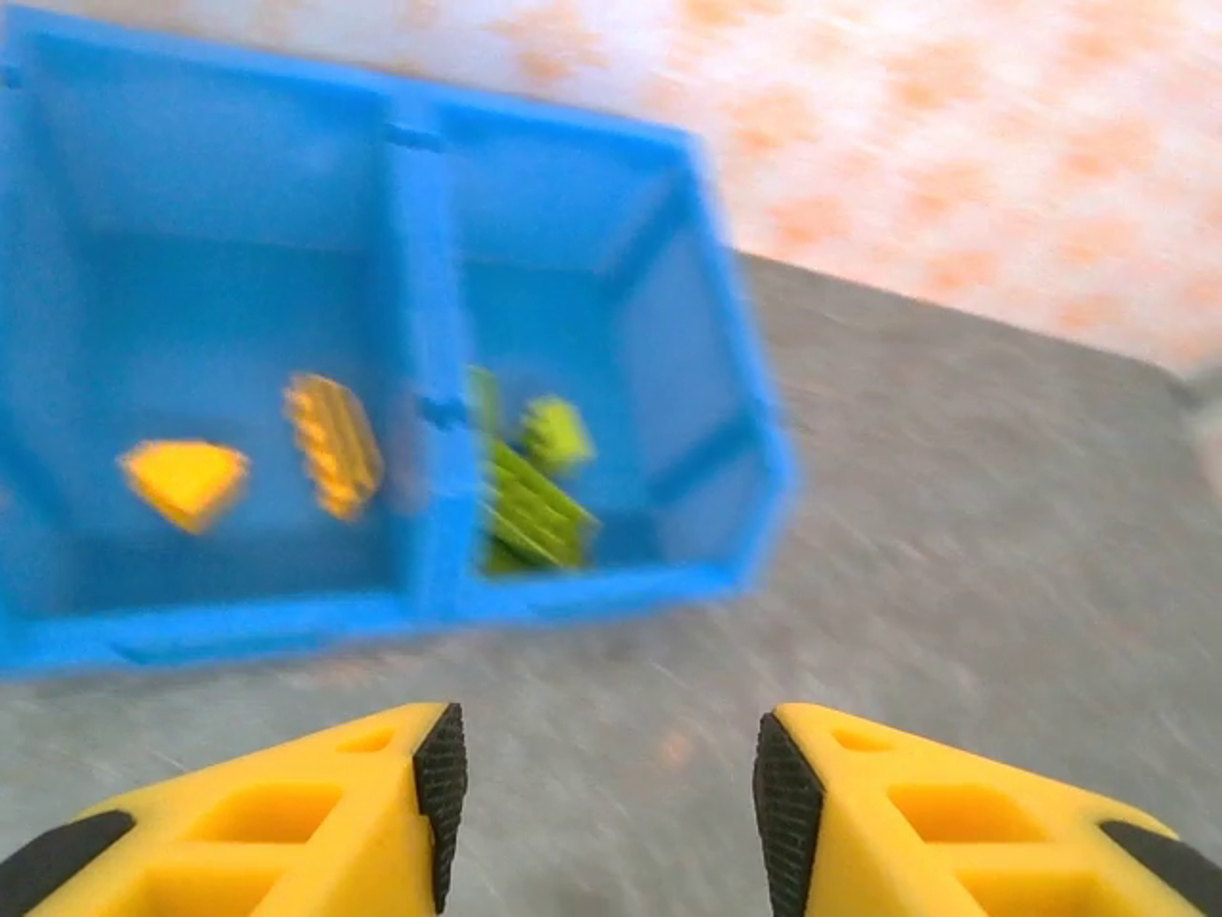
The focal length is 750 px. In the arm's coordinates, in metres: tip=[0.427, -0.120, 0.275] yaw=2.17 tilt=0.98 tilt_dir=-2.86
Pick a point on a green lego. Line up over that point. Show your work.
Green lego: pixel (558, 444)
Where the gripper would land: (355, 800)
Error right in the image ≈ 0.073 m
Error up in the image ≈ 0.166 m
Image right, in the arm's axes = (cos(yaw), sin(yaw)) = (cos(2.17), sin(2.17)) = (-0.564, 0.826)
Image up, in the arm's axes = (-sin(yaw), cos(yaw)) = (-0.826, -0.564)
Move = error right × image right + error up × image up = 0.073 × (-0.564, 0.826) + 0.166 × (-0.826, -0.564) = (-0.178, -0.033) m
New position = tip + move = (0.427, -0.120) + (-0.178, -0.033) = (0.249, -0.153) m
Length of the move = √((-0.178)² + (-0.033)²) = 0.181 m
Lined up before the move (within 0.02 m)? 0.181 ≥ 0.02, so no
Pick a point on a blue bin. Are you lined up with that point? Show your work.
Blue bin: pixel (226, 218)
Where the gripper would land: (355, 800)
Error right in the image ≈ -0.103 m
Error up in the image ≈ 0.269 m
Image right, in the arm's axes = (cos(yaw), sin(yaw)) = (cos(2.17), sin(2.17)) = (-0.564, 0.826)
Image up, in the arm's axes = (-sin(yaw), cos(yaw)) = (-0.826, -0.564)
Move = error right × image right + error up × image up = -0.103 × (-0.564, 0.826) + 0.269 × (-0.826, -0.564) = (-0.164, -0.237) m
New position = tip + move = (0.427, -0.120) + (-0.164, -0.237) = (0.263, -0.357) m
Length of the move = √((-0.164)² + (-0.237)²) = 0.288 m
Lined up (within 0.02 m)? 0.288 ≥ 0.02, so no
